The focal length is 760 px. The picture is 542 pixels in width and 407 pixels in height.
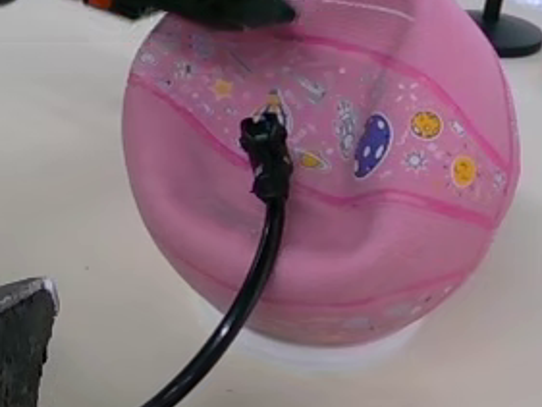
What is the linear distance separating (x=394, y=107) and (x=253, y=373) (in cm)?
13.1

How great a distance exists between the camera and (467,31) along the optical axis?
30.2cm

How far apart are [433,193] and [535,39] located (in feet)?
1.492

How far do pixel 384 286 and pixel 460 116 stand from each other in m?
0.069

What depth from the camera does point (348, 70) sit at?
0.324 metres

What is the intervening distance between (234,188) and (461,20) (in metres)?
0.111

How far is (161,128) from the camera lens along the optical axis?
0.328 metres

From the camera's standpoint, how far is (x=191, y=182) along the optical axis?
0.314 m

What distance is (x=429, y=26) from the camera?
0.297 metres

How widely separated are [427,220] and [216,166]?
0.302 feet

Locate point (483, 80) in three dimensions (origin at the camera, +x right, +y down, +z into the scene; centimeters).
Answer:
(8.1, -4.7, 29.8)

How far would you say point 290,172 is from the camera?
11.99 inches

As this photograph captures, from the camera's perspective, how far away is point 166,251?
315 mm

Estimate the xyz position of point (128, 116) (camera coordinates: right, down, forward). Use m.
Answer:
(-0.063, -0.038, 0.333)

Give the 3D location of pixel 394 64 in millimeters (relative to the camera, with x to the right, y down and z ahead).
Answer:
(47, -53, 299)

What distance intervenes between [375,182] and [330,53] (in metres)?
0.074

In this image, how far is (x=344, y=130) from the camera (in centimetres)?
31.5

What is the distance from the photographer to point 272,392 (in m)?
0.322
